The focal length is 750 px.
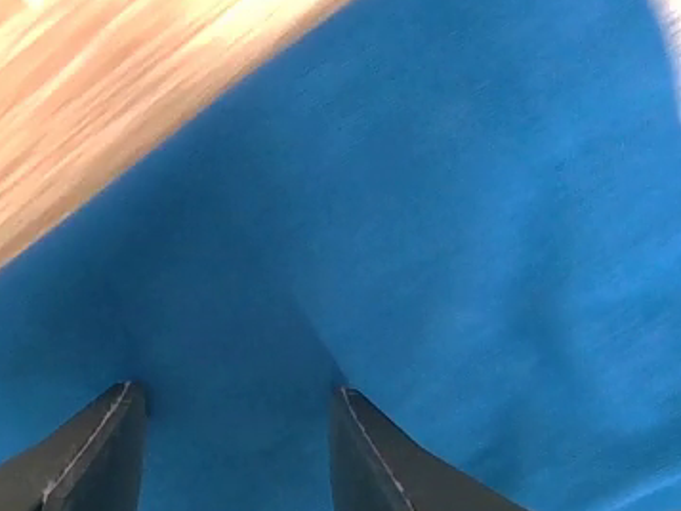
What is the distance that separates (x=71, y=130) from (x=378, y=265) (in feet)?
0.204

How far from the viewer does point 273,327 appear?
14.6 cm

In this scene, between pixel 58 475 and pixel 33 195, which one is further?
pixel 33 195

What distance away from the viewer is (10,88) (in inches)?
5.12

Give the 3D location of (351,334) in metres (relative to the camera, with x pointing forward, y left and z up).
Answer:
(0.148, -0.002, -0.016)

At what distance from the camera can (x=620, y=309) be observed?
153mm

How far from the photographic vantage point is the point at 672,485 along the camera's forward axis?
167 millimetres

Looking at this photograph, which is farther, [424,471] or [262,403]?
[262,403]

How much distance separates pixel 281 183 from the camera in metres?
0.138

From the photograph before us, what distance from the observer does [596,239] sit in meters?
0.148

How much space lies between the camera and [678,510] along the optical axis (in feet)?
0.555

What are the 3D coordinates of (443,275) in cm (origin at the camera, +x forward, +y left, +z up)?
(14.5, -1.9, -0.4)

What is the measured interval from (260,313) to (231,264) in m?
0.012

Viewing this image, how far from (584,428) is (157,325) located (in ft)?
0.294

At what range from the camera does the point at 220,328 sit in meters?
0.145

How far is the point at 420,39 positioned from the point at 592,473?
9.5cm

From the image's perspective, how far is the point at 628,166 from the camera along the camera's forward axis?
0.481 ft

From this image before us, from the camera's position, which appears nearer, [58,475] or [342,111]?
[58,475]

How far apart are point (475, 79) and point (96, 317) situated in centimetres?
8.3

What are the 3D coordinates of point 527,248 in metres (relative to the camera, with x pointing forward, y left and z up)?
(0.146, -0.035, 0.001)

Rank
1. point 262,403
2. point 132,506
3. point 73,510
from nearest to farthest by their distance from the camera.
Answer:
1. point 73,510
2. point 132,506
3. point 262,403

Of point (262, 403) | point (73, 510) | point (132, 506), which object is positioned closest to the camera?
point (73, 510)

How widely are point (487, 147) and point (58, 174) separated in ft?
0.257
